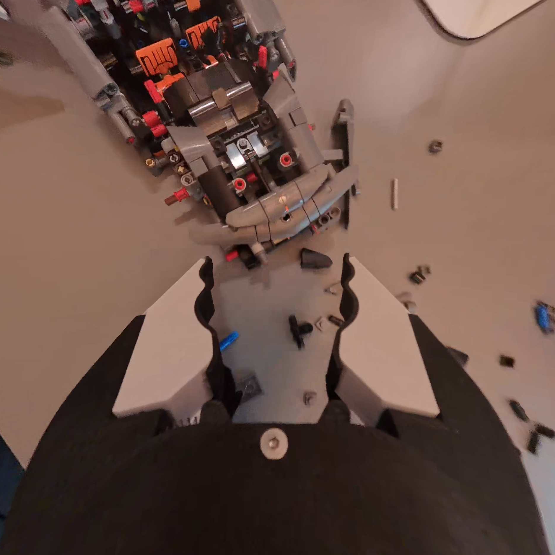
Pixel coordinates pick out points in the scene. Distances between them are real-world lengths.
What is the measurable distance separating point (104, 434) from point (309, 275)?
144 millimetres

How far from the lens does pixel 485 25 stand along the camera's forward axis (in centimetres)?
20.3

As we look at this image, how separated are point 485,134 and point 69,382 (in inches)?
14.40

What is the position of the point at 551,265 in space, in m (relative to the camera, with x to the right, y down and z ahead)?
(0.224, -0.010, 0.195)

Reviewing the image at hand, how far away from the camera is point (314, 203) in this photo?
0.475 ft

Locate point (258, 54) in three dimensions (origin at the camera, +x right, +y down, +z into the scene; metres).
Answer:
(-0.011, -0.136, 0.146)

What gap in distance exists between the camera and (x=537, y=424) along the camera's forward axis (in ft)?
0.60

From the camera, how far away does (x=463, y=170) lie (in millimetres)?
195

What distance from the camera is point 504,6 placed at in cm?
20.6

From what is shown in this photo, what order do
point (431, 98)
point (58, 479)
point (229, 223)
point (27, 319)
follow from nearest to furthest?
point (58, 479) → point (229, 223) → point (27, 319) → point (431, 98)

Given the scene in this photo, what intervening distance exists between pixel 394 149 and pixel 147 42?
18.5 cm

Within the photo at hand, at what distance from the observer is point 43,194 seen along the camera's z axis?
0.17 meters

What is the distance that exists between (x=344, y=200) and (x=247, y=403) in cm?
16.6

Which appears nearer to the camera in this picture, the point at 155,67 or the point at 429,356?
the point at 429,356

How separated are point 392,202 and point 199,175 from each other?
0.14 metres

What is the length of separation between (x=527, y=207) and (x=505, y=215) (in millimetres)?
22

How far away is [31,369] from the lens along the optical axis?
0.508ft

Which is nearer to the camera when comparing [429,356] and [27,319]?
[429,356]

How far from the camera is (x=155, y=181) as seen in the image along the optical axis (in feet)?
0.57

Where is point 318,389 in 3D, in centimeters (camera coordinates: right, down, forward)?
(3.0, 8.1, 17.1)

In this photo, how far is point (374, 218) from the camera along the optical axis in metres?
0.19

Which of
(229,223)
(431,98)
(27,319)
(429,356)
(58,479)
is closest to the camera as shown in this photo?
(58,479)

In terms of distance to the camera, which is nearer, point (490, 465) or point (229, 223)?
point (490, 465)
